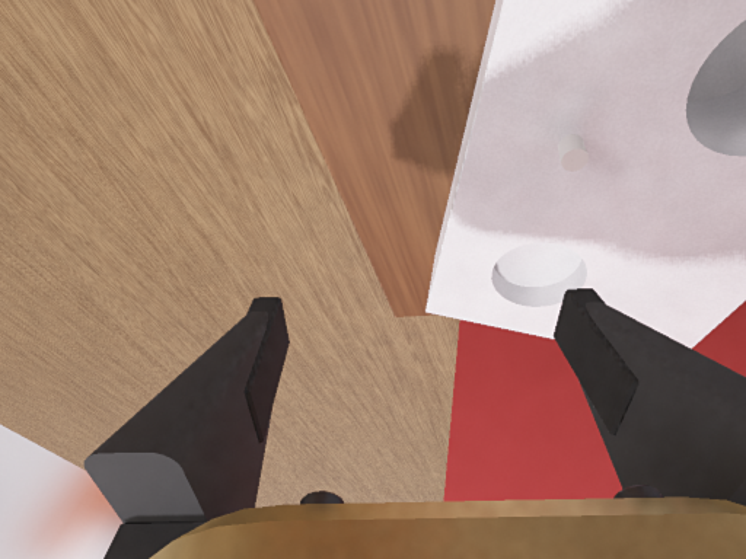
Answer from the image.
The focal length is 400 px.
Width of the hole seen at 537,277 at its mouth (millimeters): 35
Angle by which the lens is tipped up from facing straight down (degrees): 47
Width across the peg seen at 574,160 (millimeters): 7
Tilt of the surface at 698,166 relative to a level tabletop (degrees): 0
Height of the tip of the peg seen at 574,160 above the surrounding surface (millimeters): 9
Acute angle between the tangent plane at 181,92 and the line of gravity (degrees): 90
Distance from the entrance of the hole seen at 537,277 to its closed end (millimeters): 12
